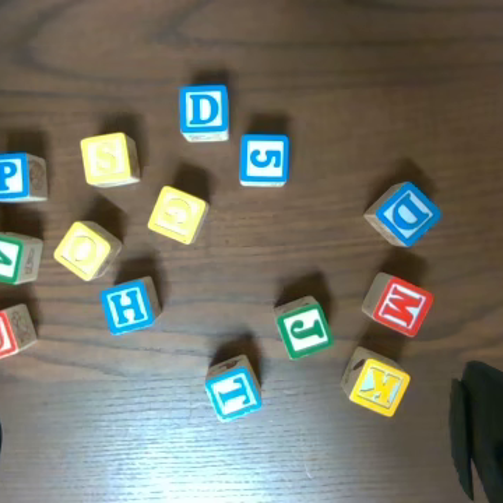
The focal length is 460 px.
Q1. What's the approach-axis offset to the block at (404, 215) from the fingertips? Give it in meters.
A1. About 0.195 meters.

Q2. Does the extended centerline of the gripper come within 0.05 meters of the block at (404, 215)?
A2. No.

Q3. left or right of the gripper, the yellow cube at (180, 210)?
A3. Left.

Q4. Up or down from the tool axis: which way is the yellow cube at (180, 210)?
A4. Down.

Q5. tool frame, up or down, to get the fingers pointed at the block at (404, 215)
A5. Down.

